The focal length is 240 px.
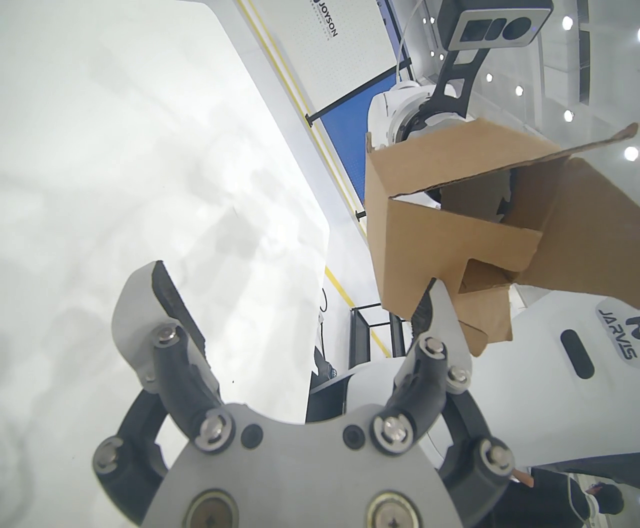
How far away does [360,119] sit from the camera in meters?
2.71

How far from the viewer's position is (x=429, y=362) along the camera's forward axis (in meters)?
0.08

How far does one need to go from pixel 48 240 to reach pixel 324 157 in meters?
3.13

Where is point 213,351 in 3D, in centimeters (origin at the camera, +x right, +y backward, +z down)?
(-10.9, -27.8, 9.8)

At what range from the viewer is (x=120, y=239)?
21.6cm

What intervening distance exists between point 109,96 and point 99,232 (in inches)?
6.05

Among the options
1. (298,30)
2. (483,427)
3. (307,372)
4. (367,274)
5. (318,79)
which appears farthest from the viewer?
(367,274)

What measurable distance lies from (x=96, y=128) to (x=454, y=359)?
1.088 feet

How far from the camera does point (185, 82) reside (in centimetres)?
33.8

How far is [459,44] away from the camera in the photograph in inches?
6.10

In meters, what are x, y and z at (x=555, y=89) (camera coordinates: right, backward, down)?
(3.977, -3.347, -2.850)

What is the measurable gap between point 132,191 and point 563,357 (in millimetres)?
573

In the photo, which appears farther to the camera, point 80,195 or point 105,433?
point 80,195

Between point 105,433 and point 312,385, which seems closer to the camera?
point 105,433

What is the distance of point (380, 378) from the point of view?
0.54 metres

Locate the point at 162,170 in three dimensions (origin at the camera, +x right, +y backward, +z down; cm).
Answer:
(-16.8, -27.3, -11.4)

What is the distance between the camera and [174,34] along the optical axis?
13.17 inches

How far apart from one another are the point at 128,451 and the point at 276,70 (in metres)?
3.12

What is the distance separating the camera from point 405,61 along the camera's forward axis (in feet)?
7.12

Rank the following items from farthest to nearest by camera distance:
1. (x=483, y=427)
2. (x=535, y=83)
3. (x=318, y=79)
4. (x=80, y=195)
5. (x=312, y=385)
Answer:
(x=535, y=83)
(x=318, y=79)
(x=312, y=385)
(x=80, y=195)
(x=483, y=427)

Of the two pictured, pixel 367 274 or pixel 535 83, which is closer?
pixel 367 274

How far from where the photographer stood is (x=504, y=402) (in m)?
0.35

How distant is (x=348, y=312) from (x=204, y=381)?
2285 millimetres
